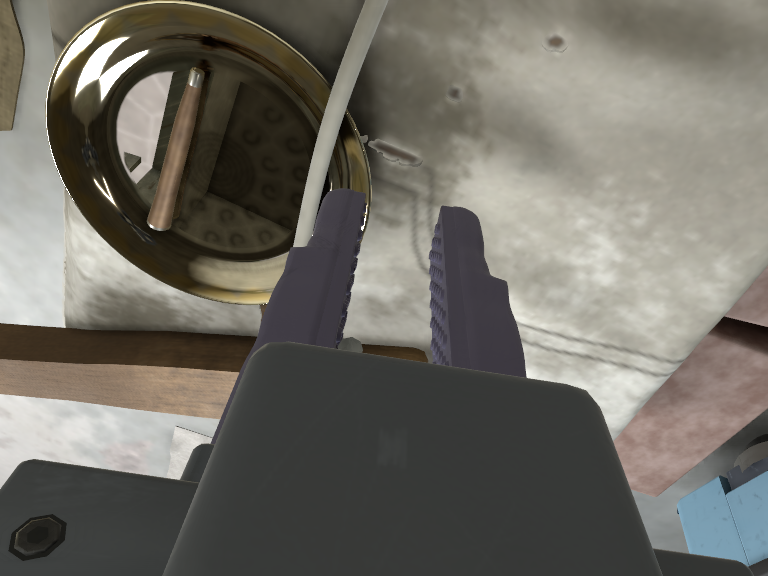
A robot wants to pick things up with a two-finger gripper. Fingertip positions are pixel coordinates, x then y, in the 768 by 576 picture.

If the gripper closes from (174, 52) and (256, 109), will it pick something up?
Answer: No

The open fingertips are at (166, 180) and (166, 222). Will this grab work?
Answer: No

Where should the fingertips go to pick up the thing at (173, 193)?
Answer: [[149, 137], [210, 164]]

